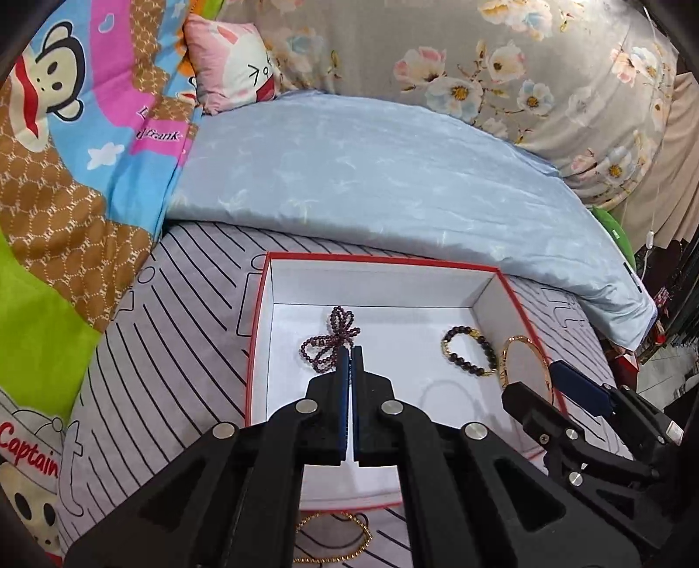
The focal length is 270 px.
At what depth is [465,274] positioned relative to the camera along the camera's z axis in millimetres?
248

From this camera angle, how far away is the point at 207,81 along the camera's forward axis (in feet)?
1.65

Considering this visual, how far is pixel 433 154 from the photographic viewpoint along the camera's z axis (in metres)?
0.55

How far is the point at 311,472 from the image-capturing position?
15.4 cm

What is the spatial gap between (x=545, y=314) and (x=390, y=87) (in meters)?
0.92

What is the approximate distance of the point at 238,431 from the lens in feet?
0.22

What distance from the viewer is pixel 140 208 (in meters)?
0.26

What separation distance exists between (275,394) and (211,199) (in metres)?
0.24

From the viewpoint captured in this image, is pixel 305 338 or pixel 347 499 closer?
pixel 347 499

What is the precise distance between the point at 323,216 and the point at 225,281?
0.13 m

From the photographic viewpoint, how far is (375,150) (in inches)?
19.33

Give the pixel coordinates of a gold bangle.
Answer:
[524,362]

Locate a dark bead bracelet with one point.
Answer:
(470,353)

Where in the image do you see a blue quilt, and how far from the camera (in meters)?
(371, 174), 0.403 meters

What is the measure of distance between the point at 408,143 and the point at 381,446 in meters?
0.65

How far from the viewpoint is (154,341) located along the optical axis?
0.19m

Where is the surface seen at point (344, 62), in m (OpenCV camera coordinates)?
(-0.017, -0.784, 0.714)

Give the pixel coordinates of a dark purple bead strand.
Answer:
(328, 343)

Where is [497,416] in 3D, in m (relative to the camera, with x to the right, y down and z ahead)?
(0.137, 0.123, 0.200)

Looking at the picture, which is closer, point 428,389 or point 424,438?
point 424,438

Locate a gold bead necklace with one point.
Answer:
[331, 540]

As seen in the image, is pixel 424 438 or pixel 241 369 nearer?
pixel 424 438
